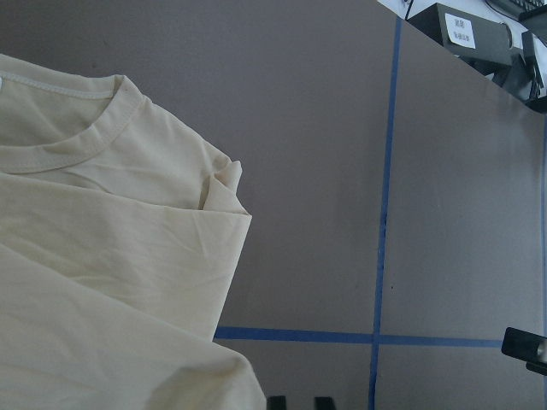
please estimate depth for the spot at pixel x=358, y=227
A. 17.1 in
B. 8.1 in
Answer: A.
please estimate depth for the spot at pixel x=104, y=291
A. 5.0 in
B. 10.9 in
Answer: B.
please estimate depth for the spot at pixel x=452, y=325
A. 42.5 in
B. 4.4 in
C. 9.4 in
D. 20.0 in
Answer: D.
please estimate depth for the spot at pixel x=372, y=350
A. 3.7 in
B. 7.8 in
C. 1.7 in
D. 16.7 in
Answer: D.
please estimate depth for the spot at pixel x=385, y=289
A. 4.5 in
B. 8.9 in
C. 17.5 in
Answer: C.
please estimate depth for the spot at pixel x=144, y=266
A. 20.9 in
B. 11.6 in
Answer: B.
